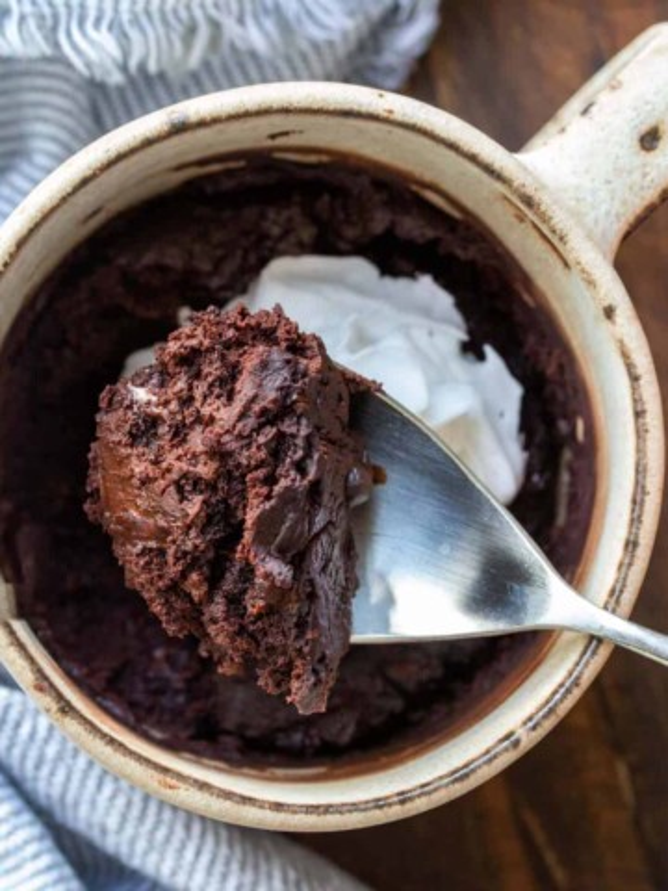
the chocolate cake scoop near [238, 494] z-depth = 239 millimeters
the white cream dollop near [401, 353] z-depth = 272 millimeters
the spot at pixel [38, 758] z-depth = 272 millimeters
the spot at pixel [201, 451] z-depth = 236 millimeters
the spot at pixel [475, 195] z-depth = 254 millimeters
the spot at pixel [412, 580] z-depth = 257 millimeters
